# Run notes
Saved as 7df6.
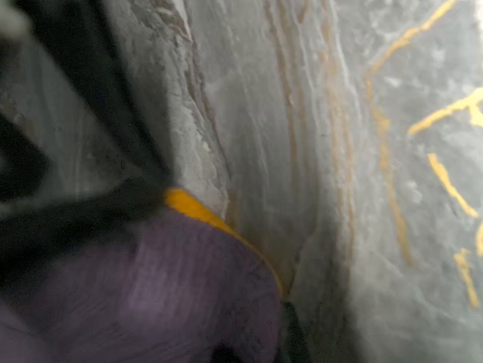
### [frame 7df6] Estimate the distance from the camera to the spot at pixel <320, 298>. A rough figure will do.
9 cm

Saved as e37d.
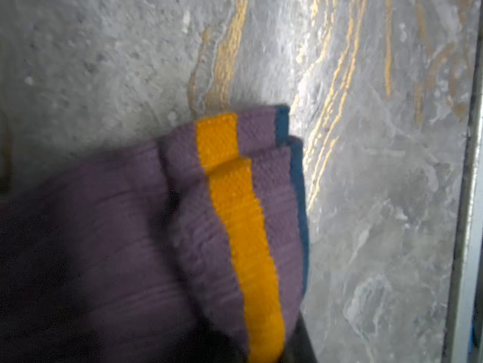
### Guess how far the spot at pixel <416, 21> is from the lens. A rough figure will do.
9 cm

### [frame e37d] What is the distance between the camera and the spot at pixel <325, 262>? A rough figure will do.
11 cm

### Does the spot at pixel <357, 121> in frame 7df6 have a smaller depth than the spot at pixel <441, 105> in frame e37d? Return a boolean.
true

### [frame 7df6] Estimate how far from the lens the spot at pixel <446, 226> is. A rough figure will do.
7 cm

